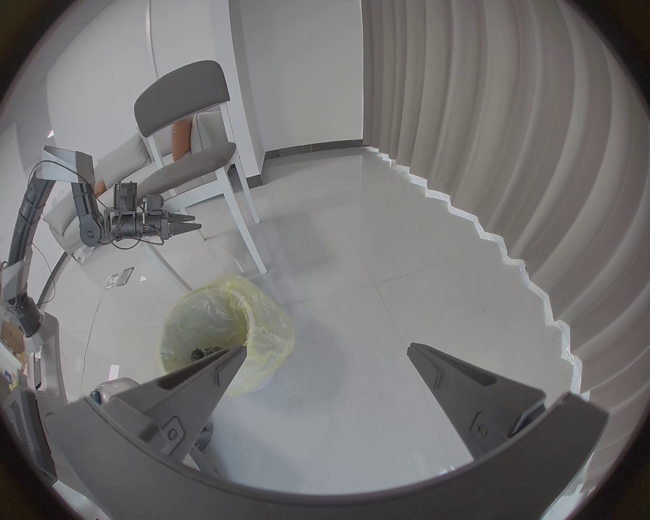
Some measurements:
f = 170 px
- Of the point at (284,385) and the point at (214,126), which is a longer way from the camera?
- the point at (214,126)
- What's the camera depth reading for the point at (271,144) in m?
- 1.639 m
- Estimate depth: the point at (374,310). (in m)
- 0.549 m
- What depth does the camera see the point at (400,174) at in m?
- 1.270 m
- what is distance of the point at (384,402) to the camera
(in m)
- 0.366 m
